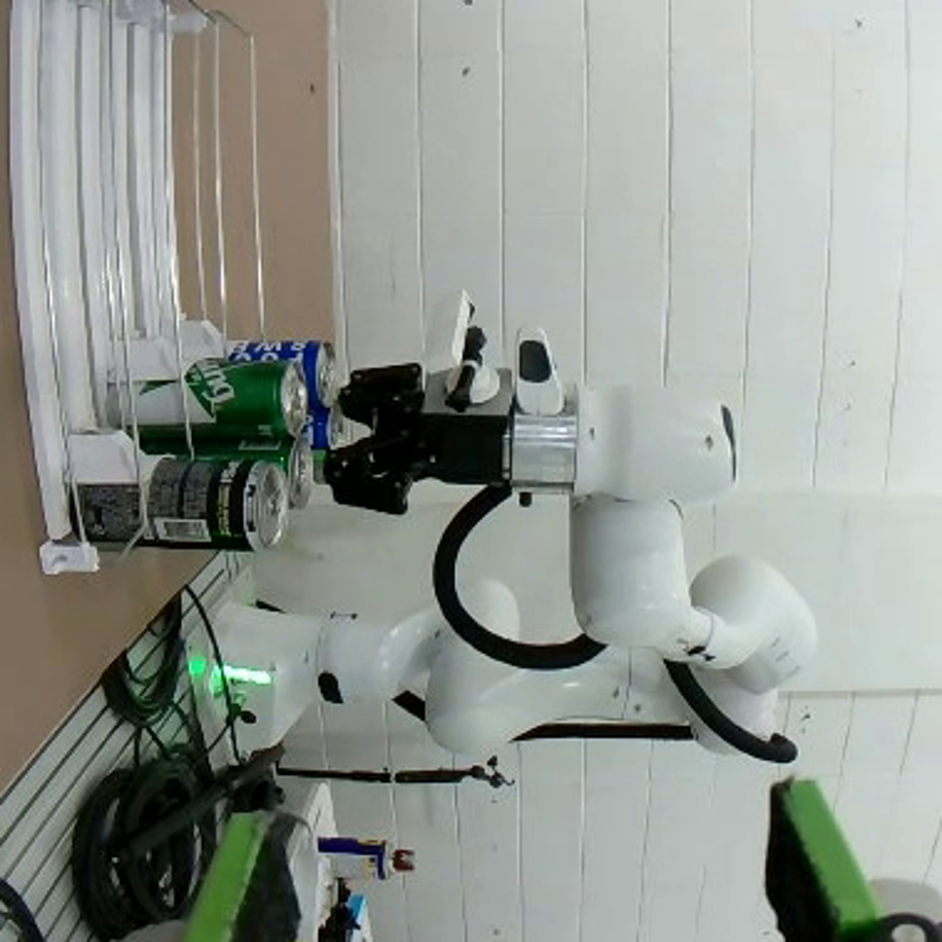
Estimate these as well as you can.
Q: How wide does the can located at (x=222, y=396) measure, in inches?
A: about 1.9 in
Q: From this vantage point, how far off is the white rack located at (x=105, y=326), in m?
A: about 0.555 m
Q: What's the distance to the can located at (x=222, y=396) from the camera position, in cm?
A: about 55.6 cm
